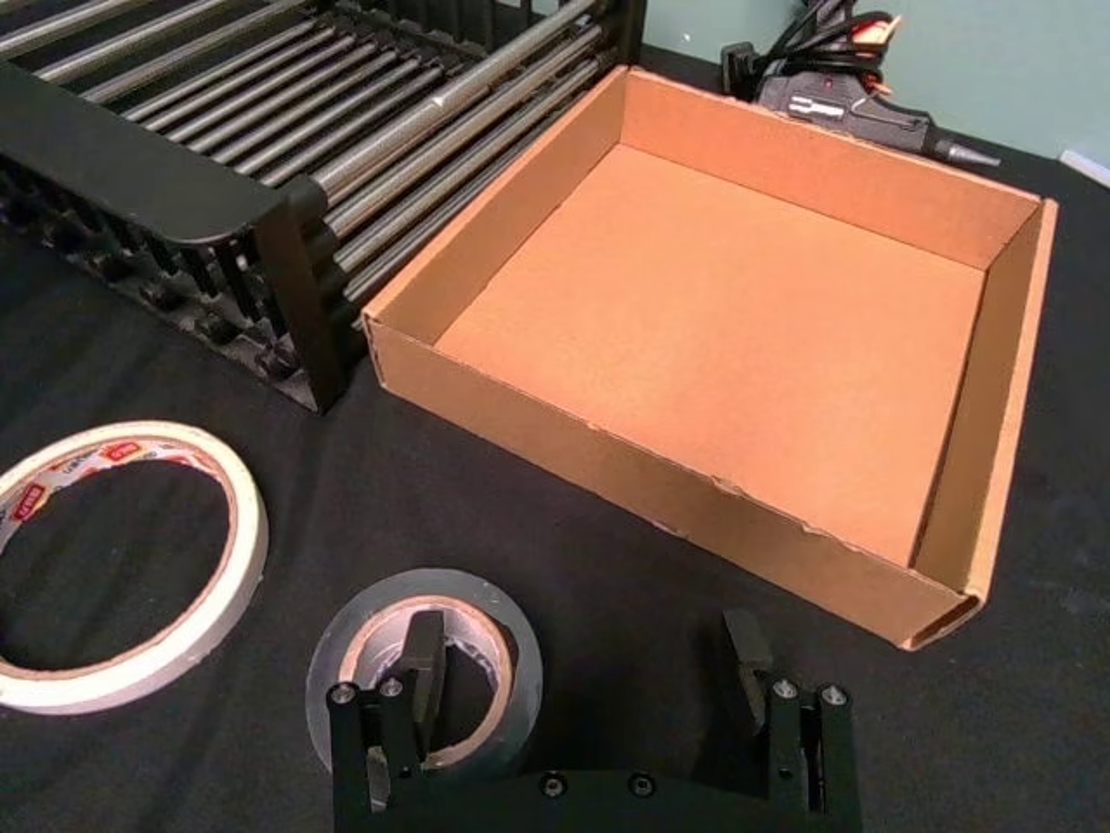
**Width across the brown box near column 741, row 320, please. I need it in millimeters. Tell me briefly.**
About 199 millimetres, judging by the image.

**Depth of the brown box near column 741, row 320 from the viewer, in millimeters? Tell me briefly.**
282 millimetres, roughly.

